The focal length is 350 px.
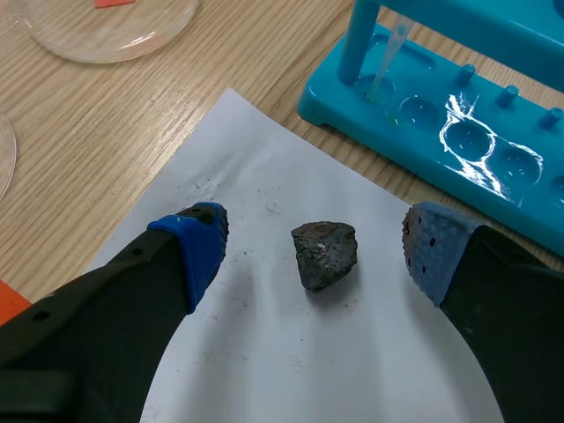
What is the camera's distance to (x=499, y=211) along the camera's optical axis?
134 millimetres

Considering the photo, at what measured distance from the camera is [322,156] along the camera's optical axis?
0.488ft

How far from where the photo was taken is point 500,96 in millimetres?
146

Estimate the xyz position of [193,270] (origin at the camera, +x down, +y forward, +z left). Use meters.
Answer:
(0.015, 0.100, 0.026)

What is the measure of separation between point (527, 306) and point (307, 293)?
0.07m

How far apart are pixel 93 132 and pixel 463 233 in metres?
0.15

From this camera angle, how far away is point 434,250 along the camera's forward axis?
0.11 meters

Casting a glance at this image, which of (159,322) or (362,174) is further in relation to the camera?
(362,174)

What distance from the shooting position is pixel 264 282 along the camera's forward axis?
131 mm

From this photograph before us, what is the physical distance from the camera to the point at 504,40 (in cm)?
8.7

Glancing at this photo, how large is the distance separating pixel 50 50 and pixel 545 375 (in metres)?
0.23

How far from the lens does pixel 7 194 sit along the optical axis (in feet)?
0.47

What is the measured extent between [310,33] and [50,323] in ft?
0.56

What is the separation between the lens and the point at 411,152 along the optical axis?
137 mm

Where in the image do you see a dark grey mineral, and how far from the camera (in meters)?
(323, 254), 0.118 meters

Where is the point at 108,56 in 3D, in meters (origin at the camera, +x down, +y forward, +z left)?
(-0.078, 0.167, 0.086)

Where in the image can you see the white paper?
[265,352]

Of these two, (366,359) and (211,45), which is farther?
(211,45)

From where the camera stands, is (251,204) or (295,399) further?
(251,204)
